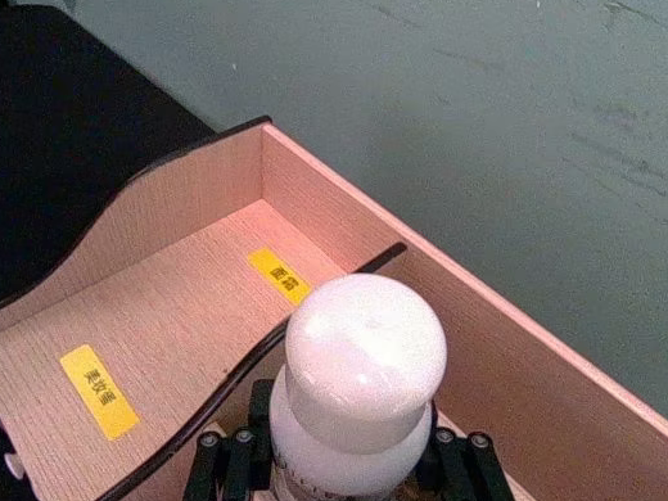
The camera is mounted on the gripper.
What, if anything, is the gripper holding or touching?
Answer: The gripper is holding a white container with a rounded, glossy lid.
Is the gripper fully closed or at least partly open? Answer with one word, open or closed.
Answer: Open
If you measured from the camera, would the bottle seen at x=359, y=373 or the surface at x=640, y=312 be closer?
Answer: the bottle seen at x=359, y=373
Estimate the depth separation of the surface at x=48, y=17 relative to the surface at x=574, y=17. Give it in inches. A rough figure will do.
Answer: 16 inches
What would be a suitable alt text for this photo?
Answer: A robot gripper holds a white container over a wooden tray with yellow labels.
